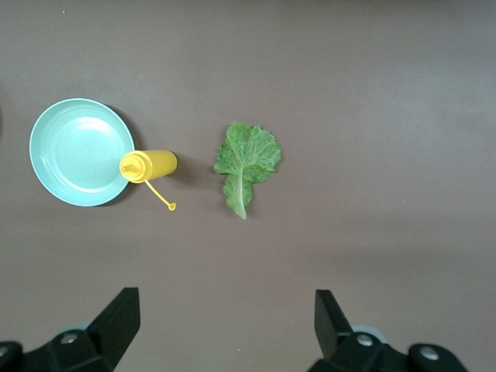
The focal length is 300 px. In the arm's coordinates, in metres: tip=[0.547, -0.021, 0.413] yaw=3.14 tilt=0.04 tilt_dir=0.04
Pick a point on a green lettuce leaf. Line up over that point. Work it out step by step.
Green lettuce leaf: pixel (249, 155)
Going straight down, the gripper lands at: (251, 193)
Error right in the picture ≈ -0.003 m
Error up in the picture ≈ 0.072 m
Picture right, in the arm's axes = (cos(yaw), sin(yaw)) = (cos(3.14), sin(3.14)) = (-1.000, 0.002)
Picture up, in the arm's axes = (-sin(yaw), cos(yaw)) = (-0.002, -1.000)
Move = error right * picture right + error up * picture up = -0.003 * (-1.000, 0.002) + 0.072 * (-0.002, -1.000) = (0.003, -0.072) m
Target = tip + move = (0.547, -0.021) + (0.003, -0.072) = (0.550, -0.093) m
Distance to move = sqrt(0.003^2 + (-0.072)^2) = 0.072 m
Lined up before moving (within 0.02 m)? 0.072 >= 0.02, so no
